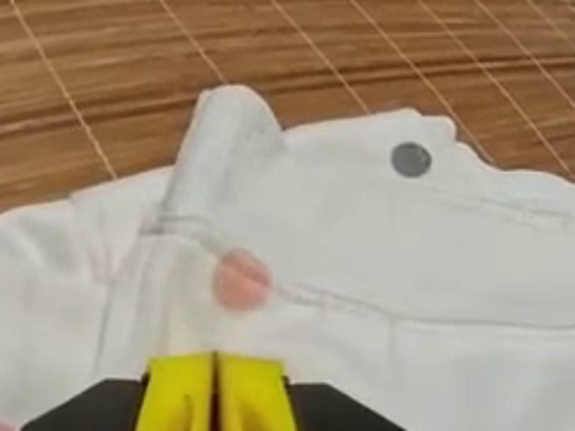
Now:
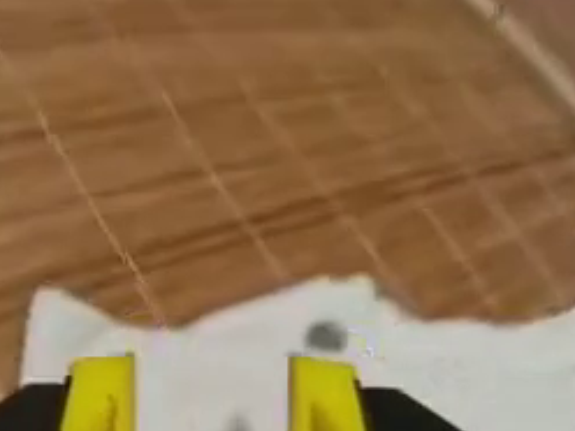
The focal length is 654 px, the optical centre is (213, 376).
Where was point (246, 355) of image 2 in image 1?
[345, 157]
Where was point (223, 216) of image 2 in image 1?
[314, 64]
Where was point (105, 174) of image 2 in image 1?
[203, 21]
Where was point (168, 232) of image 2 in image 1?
[263, 69]
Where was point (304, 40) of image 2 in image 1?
out of view
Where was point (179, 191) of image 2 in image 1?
[272, 40]
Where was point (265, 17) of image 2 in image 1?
out of view
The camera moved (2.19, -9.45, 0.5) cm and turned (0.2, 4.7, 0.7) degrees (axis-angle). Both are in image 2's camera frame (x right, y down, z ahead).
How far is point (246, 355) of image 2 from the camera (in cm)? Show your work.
In image 1: (345, 157)
Lens distortion: too large to triangulate
Depth ~ 29.9 cm
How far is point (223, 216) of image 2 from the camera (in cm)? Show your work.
In image 1: (314, 64)
Lens distortion: too large to triangulate
Depth ~ 35.7 cm
